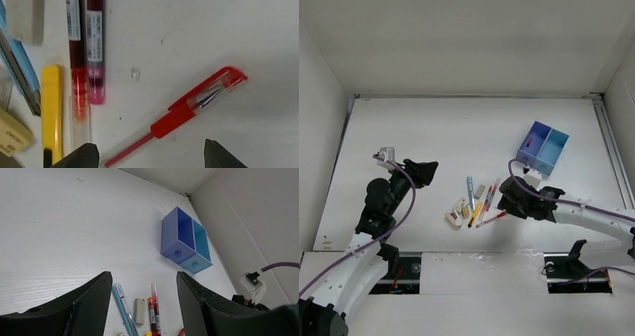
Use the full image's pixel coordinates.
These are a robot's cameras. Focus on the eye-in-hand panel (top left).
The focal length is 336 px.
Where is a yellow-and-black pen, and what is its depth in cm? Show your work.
Pixel: (51, 112)
Endpoints: (41, 117), (63, 117)
Apparent span = 63 - 41 = 22 px
Physical span ≈ 1.6 cm
Distance from the camera = focal length × physical span / apparent span = 336 × 1.6 / 22 = 24.4 cm
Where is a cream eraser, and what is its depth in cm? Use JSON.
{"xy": [3, 130], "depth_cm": 23.3}
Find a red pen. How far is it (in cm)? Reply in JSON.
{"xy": [173, 118], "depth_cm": 19.9}
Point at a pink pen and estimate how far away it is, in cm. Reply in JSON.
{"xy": [95, 18], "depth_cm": 19.1}
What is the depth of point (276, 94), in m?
0.179
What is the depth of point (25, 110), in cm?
24.2
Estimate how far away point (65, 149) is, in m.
0.242
